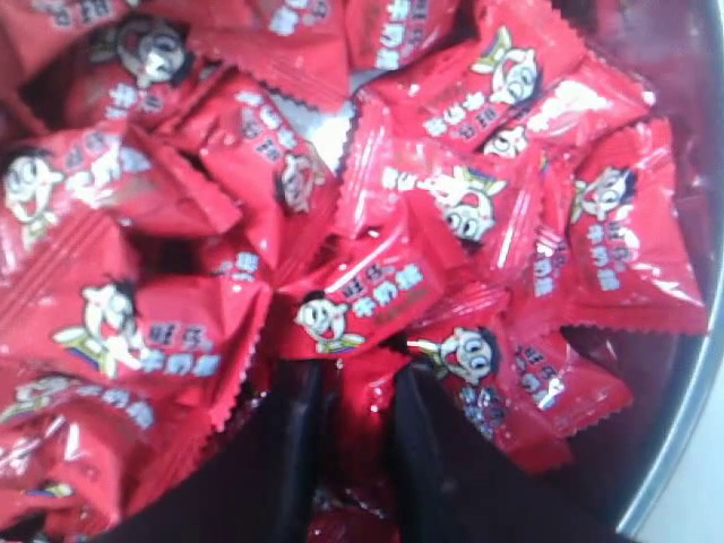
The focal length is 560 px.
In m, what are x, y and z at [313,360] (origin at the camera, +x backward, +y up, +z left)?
(-0.103, -0.021, 0.009)

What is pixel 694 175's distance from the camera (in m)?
0.12

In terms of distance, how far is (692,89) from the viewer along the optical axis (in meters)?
0.11

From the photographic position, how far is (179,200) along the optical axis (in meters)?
0.10

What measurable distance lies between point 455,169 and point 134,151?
0.194 feet

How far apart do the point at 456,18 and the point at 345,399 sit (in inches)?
2.98

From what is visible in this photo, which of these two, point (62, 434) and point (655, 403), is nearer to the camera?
point (62, 434)

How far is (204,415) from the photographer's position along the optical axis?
0.10m

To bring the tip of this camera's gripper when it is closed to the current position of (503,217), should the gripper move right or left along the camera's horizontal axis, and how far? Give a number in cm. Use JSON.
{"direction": "right", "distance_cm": 2.9}

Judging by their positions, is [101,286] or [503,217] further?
[503,217]

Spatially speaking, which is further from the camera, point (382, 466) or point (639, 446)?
point (639, 446)

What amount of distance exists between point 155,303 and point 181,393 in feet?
0.06

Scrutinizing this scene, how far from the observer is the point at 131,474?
9.3cm

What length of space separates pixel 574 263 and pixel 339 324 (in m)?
0.06

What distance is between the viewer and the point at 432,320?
117mm

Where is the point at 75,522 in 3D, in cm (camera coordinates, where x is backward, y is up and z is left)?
(-11.0, -5.4, 5.6)

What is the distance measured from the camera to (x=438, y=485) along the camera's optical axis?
82mm

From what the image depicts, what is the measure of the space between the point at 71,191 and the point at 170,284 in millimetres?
21

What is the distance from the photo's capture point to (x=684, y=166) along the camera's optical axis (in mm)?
118

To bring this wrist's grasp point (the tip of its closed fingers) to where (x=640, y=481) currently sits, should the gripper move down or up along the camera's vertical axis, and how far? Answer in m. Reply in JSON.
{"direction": "down", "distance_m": 0.020}

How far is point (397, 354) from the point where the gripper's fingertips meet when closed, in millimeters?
20

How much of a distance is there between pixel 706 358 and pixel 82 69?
0.13 meters

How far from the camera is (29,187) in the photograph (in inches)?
3.52

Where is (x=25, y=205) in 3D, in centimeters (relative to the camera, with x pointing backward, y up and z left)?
(-8.9, 0.7, 5.3)

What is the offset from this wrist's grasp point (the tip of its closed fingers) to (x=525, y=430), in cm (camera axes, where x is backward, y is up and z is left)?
(-0.4, -0.8, -3.7)
